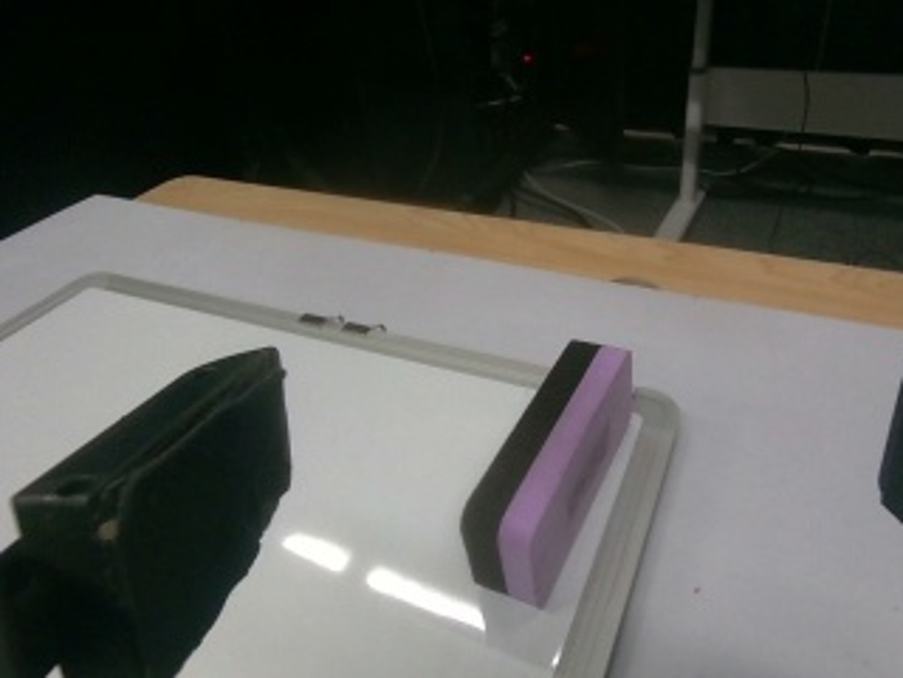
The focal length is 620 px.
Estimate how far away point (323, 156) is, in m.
1.692
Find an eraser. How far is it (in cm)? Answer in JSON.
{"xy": [554, 473], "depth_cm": 22.3}
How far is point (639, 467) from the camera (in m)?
0.283
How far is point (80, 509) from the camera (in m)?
0.054
